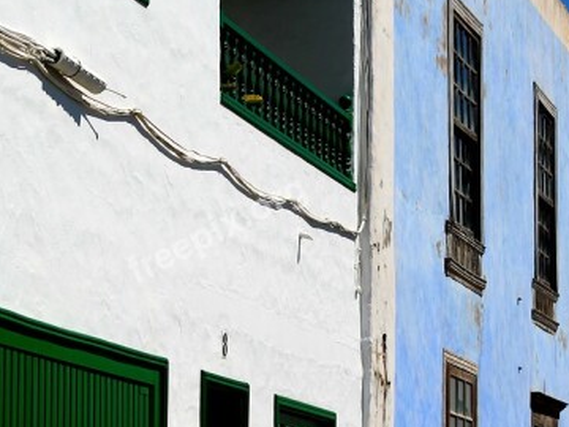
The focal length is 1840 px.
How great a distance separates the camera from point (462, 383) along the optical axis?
47.7ft

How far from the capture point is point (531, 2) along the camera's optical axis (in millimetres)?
17246

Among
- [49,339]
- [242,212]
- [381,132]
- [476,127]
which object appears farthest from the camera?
[476,127]

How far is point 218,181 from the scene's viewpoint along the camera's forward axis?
409 inches

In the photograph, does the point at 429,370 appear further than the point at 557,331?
No

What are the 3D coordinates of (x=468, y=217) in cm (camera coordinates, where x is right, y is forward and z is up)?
(151, 1514, -3)

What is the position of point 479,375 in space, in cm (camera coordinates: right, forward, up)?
(159, 1498, -132)

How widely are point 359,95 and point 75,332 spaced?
4.61 meters

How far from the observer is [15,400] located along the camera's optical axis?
8.02 meters

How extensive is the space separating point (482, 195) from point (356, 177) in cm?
285

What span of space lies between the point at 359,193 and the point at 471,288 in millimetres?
2523

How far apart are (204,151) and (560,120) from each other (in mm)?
8627

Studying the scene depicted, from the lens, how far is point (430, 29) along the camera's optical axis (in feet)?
46.1

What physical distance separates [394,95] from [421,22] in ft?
2.89

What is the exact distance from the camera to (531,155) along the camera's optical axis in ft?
55.7

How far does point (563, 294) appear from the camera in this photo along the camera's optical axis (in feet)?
59.1

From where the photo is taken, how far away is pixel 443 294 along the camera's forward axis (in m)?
14.1

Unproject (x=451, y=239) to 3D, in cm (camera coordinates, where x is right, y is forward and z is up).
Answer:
(130, 1433, -20)

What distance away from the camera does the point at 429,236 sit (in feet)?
45.3

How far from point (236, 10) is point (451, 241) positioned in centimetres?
256

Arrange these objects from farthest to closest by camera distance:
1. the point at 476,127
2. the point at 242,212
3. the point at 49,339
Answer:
the point at 476,127 > the point at 242,212 > the point at 49,339

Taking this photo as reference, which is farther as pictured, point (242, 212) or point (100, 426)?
point (242, 212)

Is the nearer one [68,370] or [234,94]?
[68,370]
